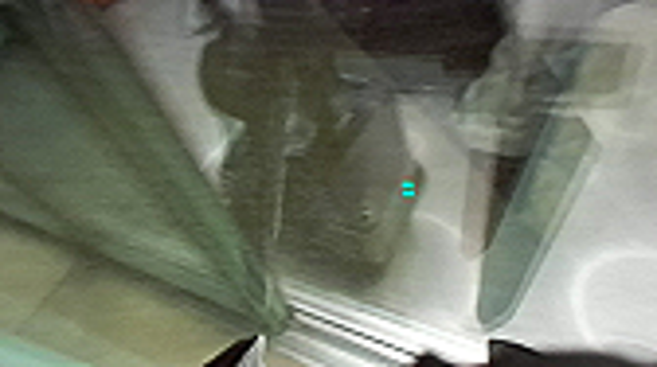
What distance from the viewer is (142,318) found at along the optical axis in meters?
1.172

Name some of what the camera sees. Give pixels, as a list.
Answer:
- pale metal threshold (361, 333)

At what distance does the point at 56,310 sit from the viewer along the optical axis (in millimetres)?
1210

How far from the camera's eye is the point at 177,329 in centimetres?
114.5
